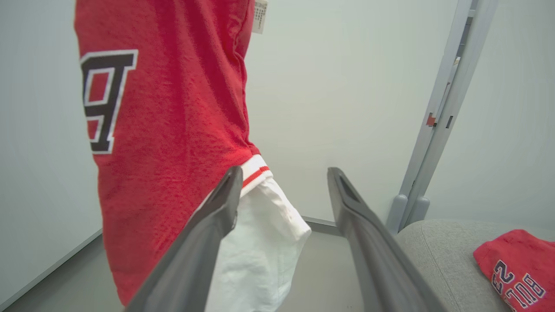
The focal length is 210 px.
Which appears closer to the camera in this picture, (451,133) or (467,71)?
(467,71)

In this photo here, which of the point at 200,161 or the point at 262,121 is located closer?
the point at 200,161

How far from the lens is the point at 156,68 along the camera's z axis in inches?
5.16

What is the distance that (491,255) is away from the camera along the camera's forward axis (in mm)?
284

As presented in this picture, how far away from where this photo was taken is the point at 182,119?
14.3cm

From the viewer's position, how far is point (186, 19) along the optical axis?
0.431 ft

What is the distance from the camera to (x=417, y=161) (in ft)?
2.09

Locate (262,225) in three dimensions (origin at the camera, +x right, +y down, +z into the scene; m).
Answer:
(-0.010, 0.052, 0.158)

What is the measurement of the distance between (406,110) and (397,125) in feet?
0.15

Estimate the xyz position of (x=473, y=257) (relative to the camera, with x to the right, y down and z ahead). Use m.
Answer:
(0.308, 0.159, 0.319)

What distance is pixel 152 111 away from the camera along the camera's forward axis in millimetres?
137

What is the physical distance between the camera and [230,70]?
14.7 centimetres

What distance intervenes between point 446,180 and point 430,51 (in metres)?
0.38

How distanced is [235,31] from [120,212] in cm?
15.0

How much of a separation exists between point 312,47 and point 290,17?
96 millimetres

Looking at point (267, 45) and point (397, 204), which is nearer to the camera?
point (267, 45)

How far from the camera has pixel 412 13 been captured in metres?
0.49

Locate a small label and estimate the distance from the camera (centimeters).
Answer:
[260,15], 56.7 centimeters
